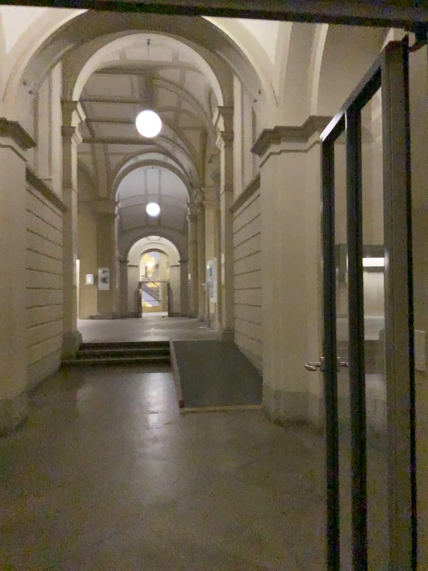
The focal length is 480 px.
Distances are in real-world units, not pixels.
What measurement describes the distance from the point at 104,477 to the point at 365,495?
2.34 metres

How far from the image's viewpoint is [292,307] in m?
4.89

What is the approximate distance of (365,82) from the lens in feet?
5.25

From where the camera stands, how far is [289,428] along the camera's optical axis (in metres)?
4.72

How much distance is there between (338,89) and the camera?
4.64 metres

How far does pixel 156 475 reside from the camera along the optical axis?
11.6 ft

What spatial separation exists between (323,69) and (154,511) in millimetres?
4190

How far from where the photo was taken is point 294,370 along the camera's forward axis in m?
4.87

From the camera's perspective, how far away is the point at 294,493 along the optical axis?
3203mm

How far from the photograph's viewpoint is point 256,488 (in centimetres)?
329

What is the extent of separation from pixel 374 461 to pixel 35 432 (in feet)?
12.7

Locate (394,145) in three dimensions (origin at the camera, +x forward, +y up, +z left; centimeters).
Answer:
(139, 39, -53)

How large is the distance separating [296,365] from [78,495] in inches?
97.1

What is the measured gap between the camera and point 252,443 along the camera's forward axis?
13.9 feet

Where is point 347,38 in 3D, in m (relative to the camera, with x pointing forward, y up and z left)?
(4.64, 2.35, -1.31)

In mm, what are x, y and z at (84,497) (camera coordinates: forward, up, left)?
(3172, -1452, 855)
